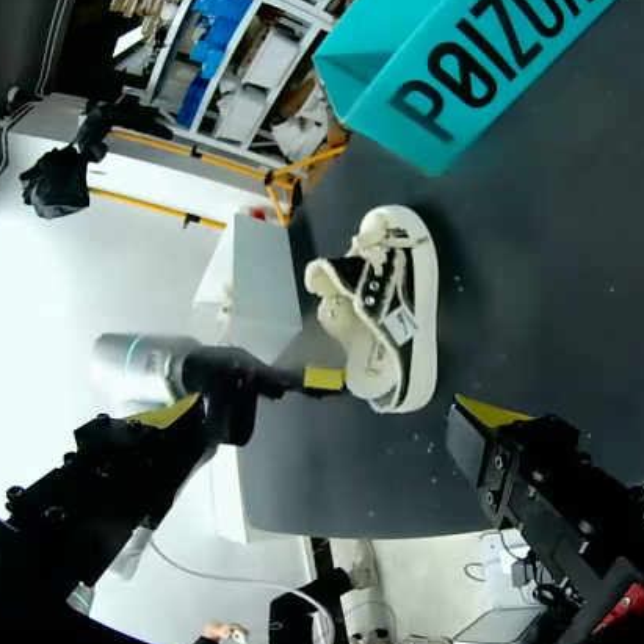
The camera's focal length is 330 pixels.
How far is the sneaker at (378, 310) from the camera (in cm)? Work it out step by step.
Real span ≈ 13.6 cm
Edge pixels: (318, 310), (436, 310)
Span in the image = 436 - 318 = 118 px
Distance = focal length * real span / span in the image = 330 * 13.6 / 118 = 38.0 cm
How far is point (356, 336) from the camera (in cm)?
36.9
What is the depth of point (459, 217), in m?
0.365
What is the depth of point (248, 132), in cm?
223.5
